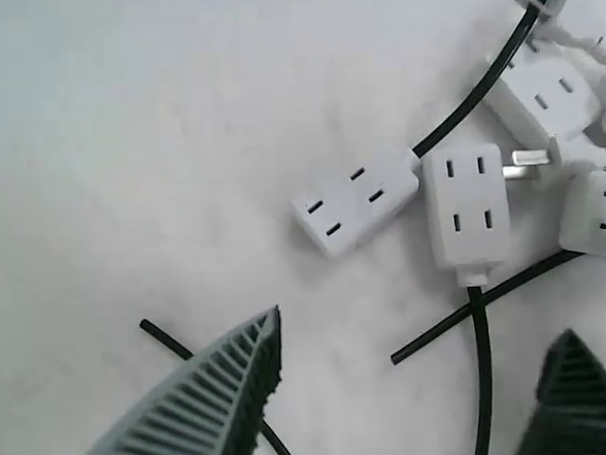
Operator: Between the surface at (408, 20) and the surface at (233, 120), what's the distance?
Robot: Approximately 9.5 cm.
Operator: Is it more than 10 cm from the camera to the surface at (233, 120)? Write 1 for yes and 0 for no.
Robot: 1
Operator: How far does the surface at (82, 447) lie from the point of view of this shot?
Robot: Approximately 19.5 cm.
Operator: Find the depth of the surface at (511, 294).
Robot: Approximately 19.9 cm.
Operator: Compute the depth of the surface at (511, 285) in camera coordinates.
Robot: Approximately 19.5 cm.
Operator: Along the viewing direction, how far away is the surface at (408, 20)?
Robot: Approximately 22.1 cm.
